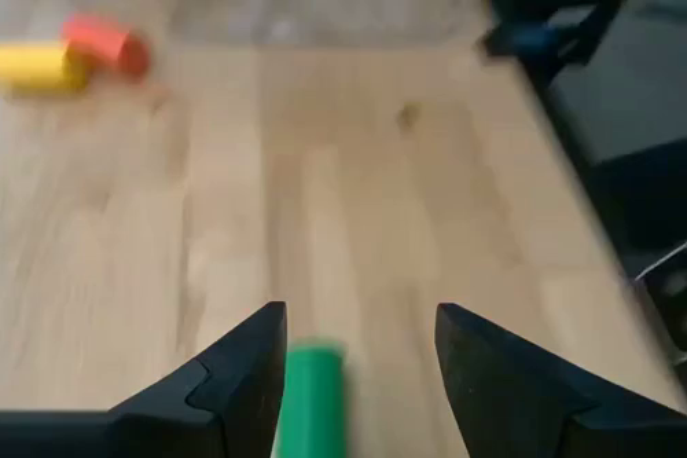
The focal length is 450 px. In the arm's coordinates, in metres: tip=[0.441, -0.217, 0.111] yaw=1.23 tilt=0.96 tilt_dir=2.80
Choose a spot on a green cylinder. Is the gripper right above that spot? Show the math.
Green cylinder: pixel (313, 418)
Going straight down, the gripper lands at: (345, 423)
Offset right in the image ≈ -0.013 m
Offset up in the image ≈ 0.001 m
Image right, in the arm's axes = (cos(yaw), sin(yaw)) = (cos(1.23), sin(1.23)) = (0.334, 0.942)
Image up, in the arm's axes = (-sin(yaw), cos(yaw)) = (-0.942, 0.334)
Move = offset right × image right + offset up × image up = -0.013 × (0.334, 0.942) + 0.001 × (-0.942, 0.334) = (-0.005, -0.012) m
Target = tip + move = (0.441, -0.217) + (-0.005, -0.012) = (0.436, -0.229) m
Distance to move = √((-0.005)² + (-0.012)²) = 0.013 m
Lined up (within 0.02 m)? 0.013 < 0.02, so yes
